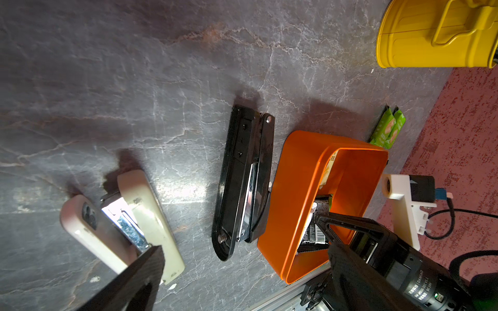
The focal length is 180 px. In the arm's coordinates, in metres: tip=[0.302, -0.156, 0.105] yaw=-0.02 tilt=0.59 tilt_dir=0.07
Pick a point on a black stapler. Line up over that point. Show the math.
Black stapler: at (245, 183)
Where the gripper would land: (192, 175)
Offset right in the picture ≈ 0.042 m
Offset up in the picture ≈ -0.008 m
Picture right, in the arm's axes = (cos(yaw), sin(yaw)) = (cos(-0.02), sin(-0.02)) = (1.000, -0.020)
Picture up, in the arm's axes = (-sin(yaw), cos(yaw)) = (0.020, 1.000)
Move = offset right × picture right + offset up × picture up = 0.042 × (1.000, -0.020) + (-0.008) × (0.020, 1.000) = (0.042, -0.009) m
New position = tip + move = (0.302, -0.156) + (0.042, -0.009) = (0.344, -0.165) m
Distance to move = √(0.042² + (-0.009)²) = 0.043 m
Lined up already (within 0.02 m)? 0.043 ≥ 0.02, so no
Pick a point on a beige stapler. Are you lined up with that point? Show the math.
Beige stapler: at (135, 215)
Where the gripper would land: (192, 175)
Offset right in the picture ≈ -0.049 m
Offset up in the picture ≈ 0.001 m
Picture right, in the arm's axes = (cos(yaw), sin(yaw)) = (cos(-0.02), sin(-0.02)) = (1.000, -0.020)
Picture up, in the arm's axes = (-sin(yaw), cos(yaw)) = (0.020, 1.000)
Move = offset right × picture right + offset up × picture up = -0.049 × (1.000, -0.020) + 0.001 × (0.020, 1.000) = (-0.049, 0.002) m
New position = tip + move = (0.302, -0.156) + (-0.049, 0.002) = (0.253, -0.154) m
Distance to move = √((-0.049)² + 0.002²) = 0.049 m
Lined up (within 0.02 m)? 0.049 ≥ 0.02, so no
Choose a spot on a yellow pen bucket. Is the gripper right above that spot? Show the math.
Yellow pen bucket: at (431, 34)
Where the gripper would land: (192, 175)
Offset right in the picture ≈ 0.284 m
Offset up in the picture ≈ 0.122 m
Picture right, in the arm's axes = (cos(yaw), sin(yaw)) = (cos(-0.02), sin(-0.02)) = (1.000, -0.020)
Picture up, in the arm's axes = (-sin(yaw), cos(yaw)) = (0.020, 1.000)
Move = offset right × picture right + offset up × picture up = 0.284 × (1.000, -0.020) + 0.122 × (0.020, 1.000) = (0.286, 0.116) m
New position = tip + move = (0.302, -0.156) + (0.286, 0.116) = (0.588, -0.040) m
Distance to move = √(0.286² + 0.116²) = 0.309 m
Lined up (within 0.02 m)? 0.309 ≥ 0.02, so no
